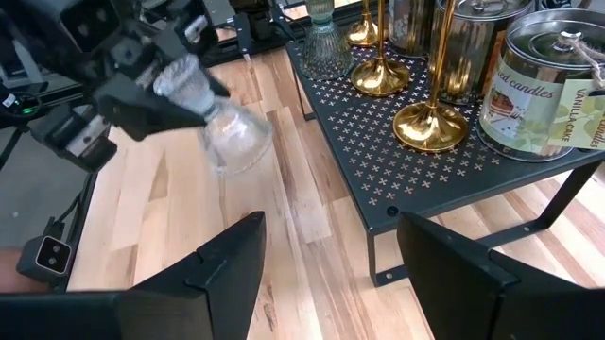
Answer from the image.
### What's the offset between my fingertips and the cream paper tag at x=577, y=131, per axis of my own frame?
6.8 inches to the right, 0.3 inches up and 4.2 inches forward, gripper frame.

